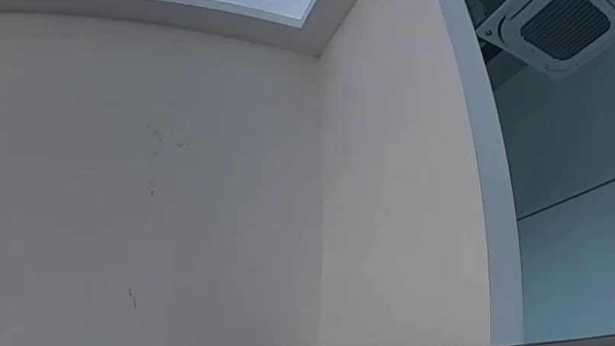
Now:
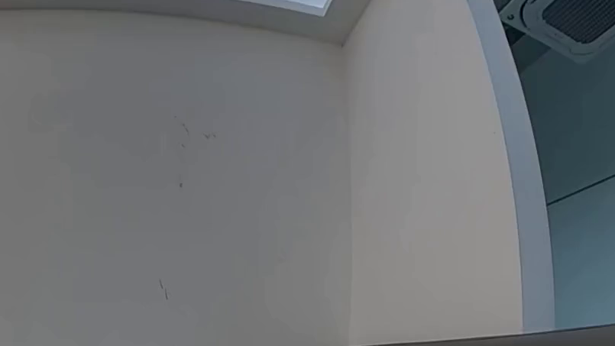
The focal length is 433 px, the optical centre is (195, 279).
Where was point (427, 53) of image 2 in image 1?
[402, 67]
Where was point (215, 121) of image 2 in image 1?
[188, 130]
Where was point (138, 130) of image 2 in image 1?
[112, 137]
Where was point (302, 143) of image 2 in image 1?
[275, 155]
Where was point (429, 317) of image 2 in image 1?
[397, 329]
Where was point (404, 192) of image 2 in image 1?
[375, 204]
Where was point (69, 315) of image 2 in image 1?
[38, 321]
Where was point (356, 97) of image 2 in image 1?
[330, 109]
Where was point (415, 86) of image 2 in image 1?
[389, 100]
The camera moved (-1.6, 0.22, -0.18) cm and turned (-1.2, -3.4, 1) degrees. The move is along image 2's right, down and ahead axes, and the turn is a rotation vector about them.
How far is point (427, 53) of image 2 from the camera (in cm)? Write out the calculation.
Match in image 1: (402, 67)
Lens distortion: too large to triangulate
Estimated depth ≈ 107.3 cm
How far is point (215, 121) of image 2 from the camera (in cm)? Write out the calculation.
Match in image 1: (188, 130)
Lens distortion: too large to triangulate
Estimated depth ≈ 162.0 cm
